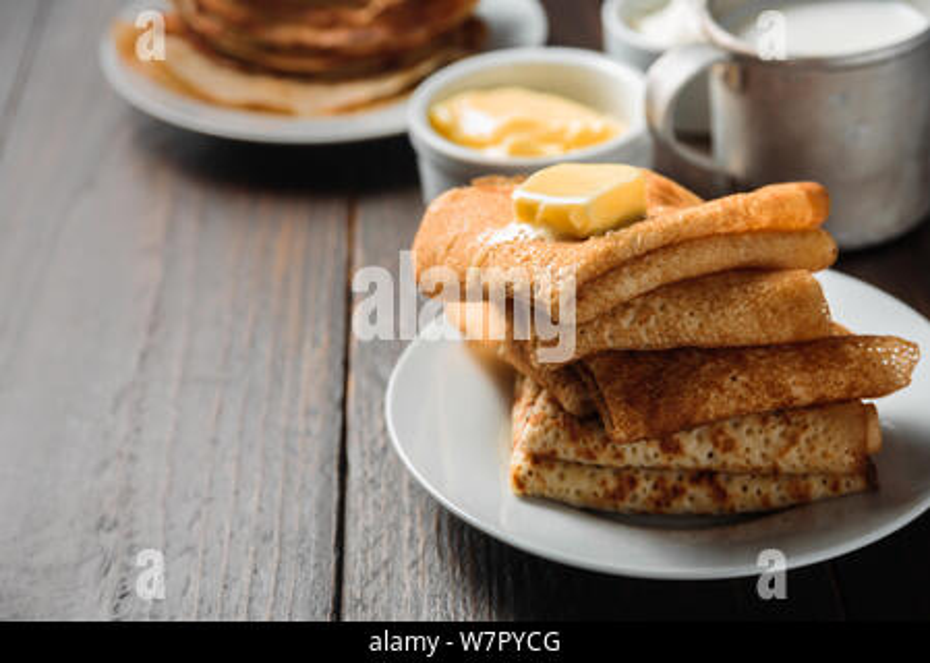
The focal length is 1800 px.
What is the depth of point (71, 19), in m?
0.888
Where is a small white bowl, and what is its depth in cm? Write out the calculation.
Position in the image: (533, 75)
Opposite edges: (411, 133), (643, 90)
Apparent size = √((643 - 411)² + (133 - 90)²) = 236 px
Physical size ≈ 9.0 cm
Distance = focal length × physical size / apparent size = 1800 × 9.0 / 236 = 68.6 cm
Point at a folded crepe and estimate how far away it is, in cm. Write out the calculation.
Position in the image: (620, 251)
Opposite edges: (413, 255), (827, 235)
Apparent size = √((827 - 413)² + (255 - 235)²) = 414 px
Physical size ≈ 11.4 cm
Distance = focal length × physical size / apparent size = 1800 × 11.4 / 414 = 49.6 cm
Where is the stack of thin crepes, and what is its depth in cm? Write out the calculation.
Position in the image: (676, 351)
Opposite edges: (415, 264), (875, 417)
Apparent size = √((875 - 415)² + (417 - 264)²) = 485 px
Physical size ≈ 13.3 cm
Distance = focal length × physical size / apparent size = 1800 × 13.3 / 485 = 49.4 cm
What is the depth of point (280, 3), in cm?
76.2
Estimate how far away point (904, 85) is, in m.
0.595
